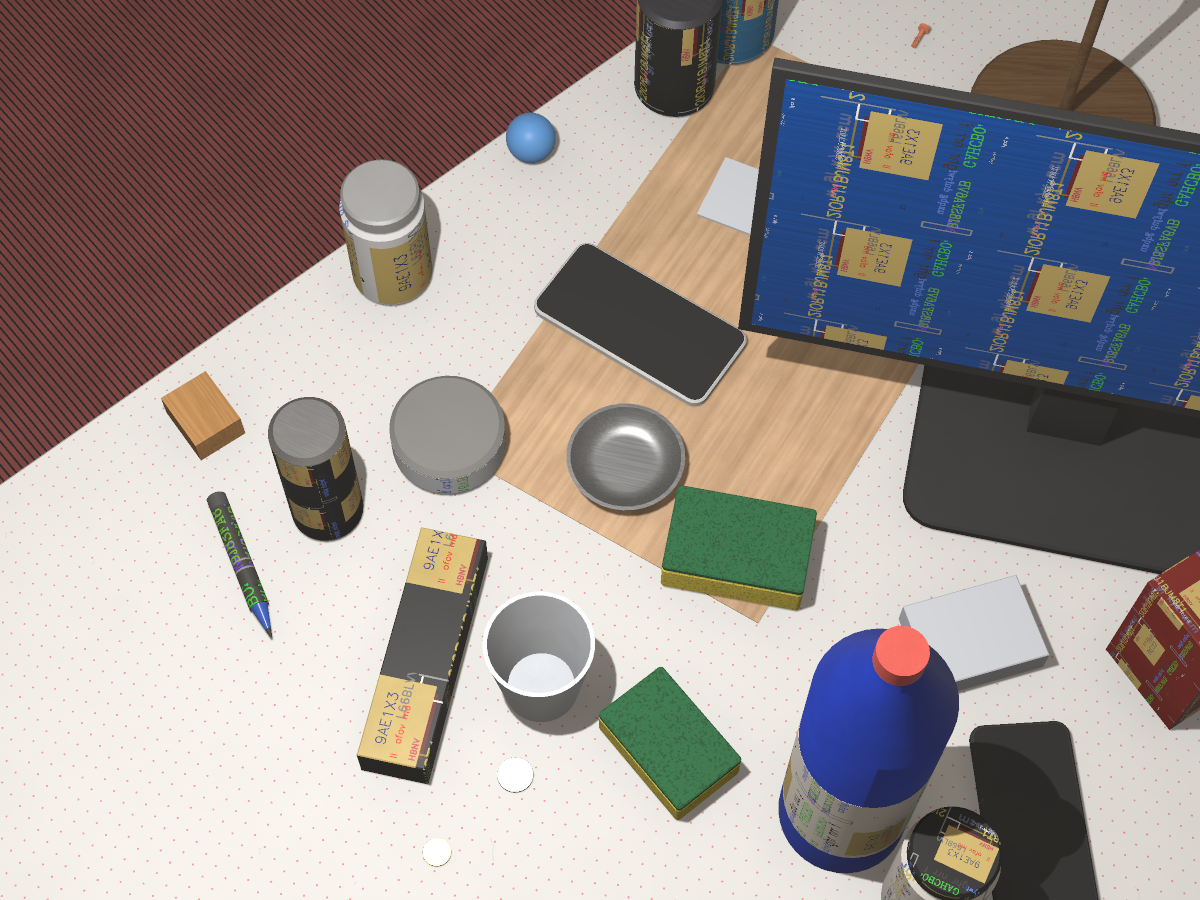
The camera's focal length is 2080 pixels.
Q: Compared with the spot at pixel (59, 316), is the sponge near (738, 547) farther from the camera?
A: No
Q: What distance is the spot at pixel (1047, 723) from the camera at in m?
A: Roughly 1.46 meters
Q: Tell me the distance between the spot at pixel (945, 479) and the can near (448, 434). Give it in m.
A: Roughly 0.37 meters
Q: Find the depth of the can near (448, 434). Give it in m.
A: Roughly 1.52 meters
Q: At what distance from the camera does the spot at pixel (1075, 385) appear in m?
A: Roughly 1.46 meters
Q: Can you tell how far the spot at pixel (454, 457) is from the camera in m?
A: Roughly 1.52 meters
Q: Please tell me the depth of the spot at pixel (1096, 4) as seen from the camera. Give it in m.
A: Roughly 1.55 meters
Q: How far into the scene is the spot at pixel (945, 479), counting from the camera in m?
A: Roughly 1.54 meters
